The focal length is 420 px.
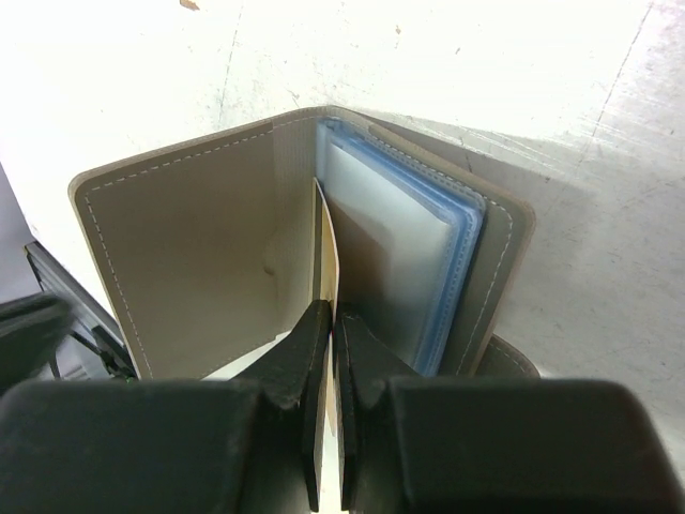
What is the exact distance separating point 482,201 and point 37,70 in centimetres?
33.0

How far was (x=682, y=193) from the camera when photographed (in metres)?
0.090

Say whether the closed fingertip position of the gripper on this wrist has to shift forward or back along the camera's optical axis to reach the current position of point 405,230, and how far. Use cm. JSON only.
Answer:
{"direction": "back", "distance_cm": 3.8}

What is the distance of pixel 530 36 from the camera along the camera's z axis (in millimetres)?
95

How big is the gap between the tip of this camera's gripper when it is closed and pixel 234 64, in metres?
0.100

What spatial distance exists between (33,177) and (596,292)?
494 mm

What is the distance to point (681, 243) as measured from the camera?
9.4 cm

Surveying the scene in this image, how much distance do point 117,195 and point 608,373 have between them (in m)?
0.144

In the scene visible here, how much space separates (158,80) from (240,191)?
0.105 metres

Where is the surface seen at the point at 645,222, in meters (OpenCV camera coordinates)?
(0.071, -0.008, 0.097)

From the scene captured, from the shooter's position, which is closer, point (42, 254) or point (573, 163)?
point (573, 163)

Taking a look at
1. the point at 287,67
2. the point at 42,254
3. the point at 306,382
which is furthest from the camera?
the point at 42,254

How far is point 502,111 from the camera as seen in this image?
10.6cm

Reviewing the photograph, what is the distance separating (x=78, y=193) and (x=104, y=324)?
469 mm

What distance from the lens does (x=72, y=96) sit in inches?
10.68

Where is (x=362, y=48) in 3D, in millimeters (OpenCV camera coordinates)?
(6, -61, 123)

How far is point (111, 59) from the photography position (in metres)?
0.218

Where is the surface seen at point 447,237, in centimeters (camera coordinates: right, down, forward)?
(2.5, -0.4, 9.8)

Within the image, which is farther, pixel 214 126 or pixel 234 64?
pixel 214 126

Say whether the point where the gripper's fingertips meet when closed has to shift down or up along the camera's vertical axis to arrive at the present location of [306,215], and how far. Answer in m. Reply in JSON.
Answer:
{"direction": "up", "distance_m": 0.033}

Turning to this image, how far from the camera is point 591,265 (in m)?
0.109

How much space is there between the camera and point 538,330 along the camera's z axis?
0.128m

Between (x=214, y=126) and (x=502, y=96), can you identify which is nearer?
(x=502, y=96)

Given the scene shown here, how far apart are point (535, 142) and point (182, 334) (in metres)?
0.126

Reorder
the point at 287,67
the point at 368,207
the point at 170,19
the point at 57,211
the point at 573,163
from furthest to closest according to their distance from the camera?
1. the point at 57,211
2. the point at 170,19
3. the point at 287,67
4. the point at 368,207
5. the point at 573,163

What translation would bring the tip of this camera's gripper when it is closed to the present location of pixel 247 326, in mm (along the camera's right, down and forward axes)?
(-34, 10, 20)

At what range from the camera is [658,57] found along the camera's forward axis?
0.271ft
